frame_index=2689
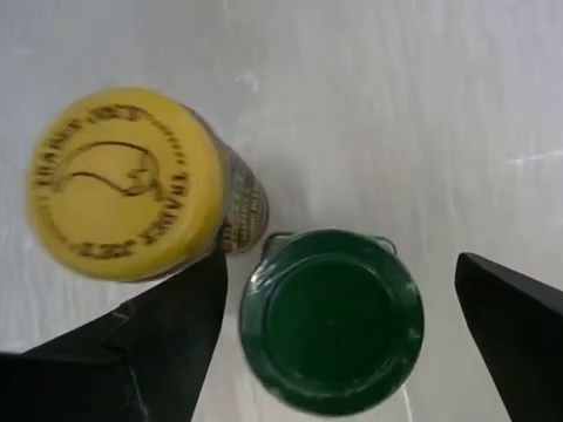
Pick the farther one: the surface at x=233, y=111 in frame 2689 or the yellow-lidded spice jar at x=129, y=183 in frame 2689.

The surface at x=233, y=111 in frame 2689.

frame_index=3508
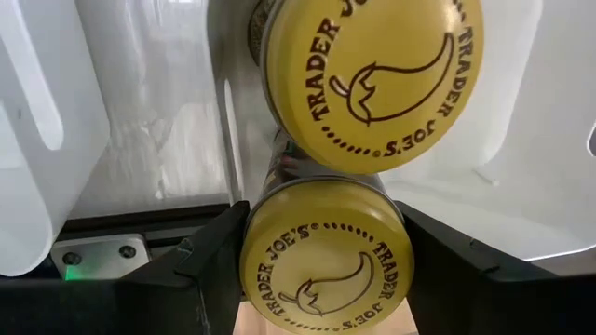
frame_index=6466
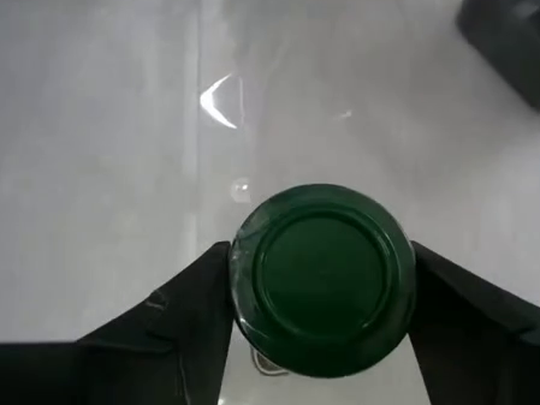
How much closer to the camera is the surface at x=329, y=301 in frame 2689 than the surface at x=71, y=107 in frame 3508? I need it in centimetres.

3.0 cm.

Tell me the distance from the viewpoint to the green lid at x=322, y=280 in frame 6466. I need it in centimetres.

Approx. 8.1 cm.

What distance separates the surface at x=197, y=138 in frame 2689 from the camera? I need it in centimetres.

Approx. 9.6 cm.

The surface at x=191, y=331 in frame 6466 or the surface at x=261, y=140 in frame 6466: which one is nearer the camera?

The surface at x=191, y=331 in frame 6466.

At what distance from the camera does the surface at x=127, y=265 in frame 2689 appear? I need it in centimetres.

Approx. 9.2 cm.

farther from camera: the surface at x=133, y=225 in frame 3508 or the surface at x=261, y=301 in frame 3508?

The surface at x=133, y=225 in frame 3508.

